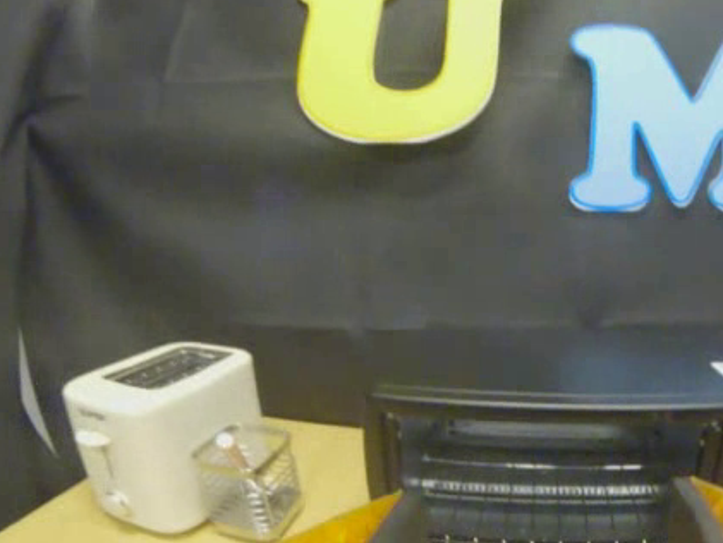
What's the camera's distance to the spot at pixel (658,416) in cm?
36.4 cm
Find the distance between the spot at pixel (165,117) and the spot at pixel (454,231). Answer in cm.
51.2 cm
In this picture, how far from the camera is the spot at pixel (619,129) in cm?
69.6 cm
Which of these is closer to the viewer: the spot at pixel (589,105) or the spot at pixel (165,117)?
the spot at pixel (589,105)
